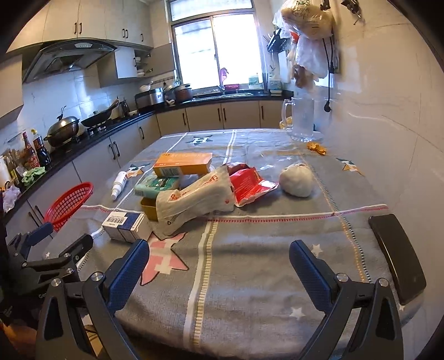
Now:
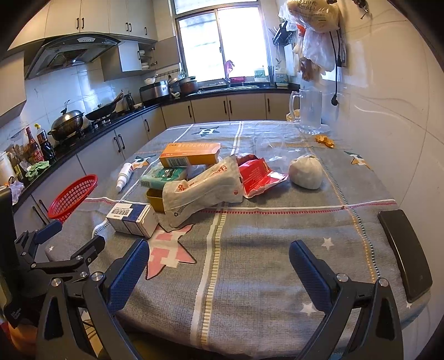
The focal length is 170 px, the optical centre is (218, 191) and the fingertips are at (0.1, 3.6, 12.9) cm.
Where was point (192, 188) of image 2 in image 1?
[185, 197]
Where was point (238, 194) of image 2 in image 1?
[229, 203]
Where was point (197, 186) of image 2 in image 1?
[189, 195]
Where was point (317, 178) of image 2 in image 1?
[308, 186]
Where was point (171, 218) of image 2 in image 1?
[164, 226]
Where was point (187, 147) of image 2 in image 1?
[180, 157]
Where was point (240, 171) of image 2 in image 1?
[231, 180]
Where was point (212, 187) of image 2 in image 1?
[204, 196]
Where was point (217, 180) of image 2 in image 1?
[208, 189]
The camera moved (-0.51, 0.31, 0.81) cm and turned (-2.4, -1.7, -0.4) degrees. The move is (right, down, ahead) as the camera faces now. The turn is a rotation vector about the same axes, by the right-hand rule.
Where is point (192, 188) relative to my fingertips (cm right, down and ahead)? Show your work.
In image 1: (185, 197)
Lens distortion: small
Without the rotation = (185, 197) rotated by (2.4, 1.7, 0.4) degrees = (190, 190)
Shift in x = 190 - 192 = -2 px, too small to triangulate
Depth: about 23.4 cm
Right of the camera = (x - centre x) * depth / focal length = (192 - 218) * 23.4 / 170 = -3.6 cm
Down from the camera = (y - centre y) * depth / focal length = (188 - 191) * 23.4 / 170 = -0.4 cm
From the fingertips = (right, down, depth) - fingertips = (-3.6, -0.4, 23.4) - (0.1, 3.6, 12.9) = (-3.7, -4.0, 10.5) cm
Would closing now pinch that exact spot? no
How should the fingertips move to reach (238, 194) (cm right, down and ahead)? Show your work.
In image 1: (229, 203)
Lens distortion: small
Without the rotation = (229, 203) rotated by (2.4, 1.7, 0.4) degrees = (234, 196)
Shift in x = 234 - 238 = -4 px, too small to triangulate
Depth: about 26.4 cm
Right of the camera = (x - centre x) * depth / focal length = (238 - 218) * 26.4 / 170 = 3.1 cm
Down from the camera = (y - centre y) * depth / focal length = (194 - 191) * 26.4 / 170 = 0.5 cm
From the fingertips = (right, down, depth) - fingertips = (3.1, 0.5, 26.4) - (0.1, 3.6, 12.9) = (3.0, -3.1, 13.5) cm
Would closing now pinch that exact spot? no
